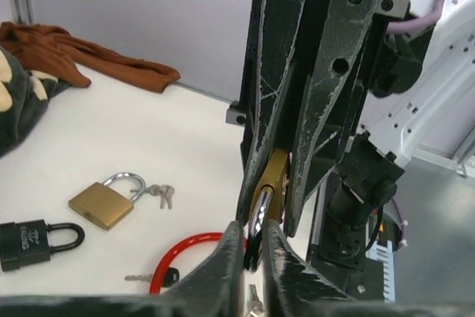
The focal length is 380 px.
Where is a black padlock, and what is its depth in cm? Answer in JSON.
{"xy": [24, 247], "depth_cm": 41.6}
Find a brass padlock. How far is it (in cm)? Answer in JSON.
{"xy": [98, 204], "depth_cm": 49.5}
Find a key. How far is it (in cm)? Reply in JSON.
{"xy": [135, 279], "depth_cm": 44.9}
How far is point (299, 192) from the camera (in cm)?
16.2
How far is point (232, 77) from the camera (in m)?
0.83
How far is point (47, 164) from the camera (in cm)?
54.0
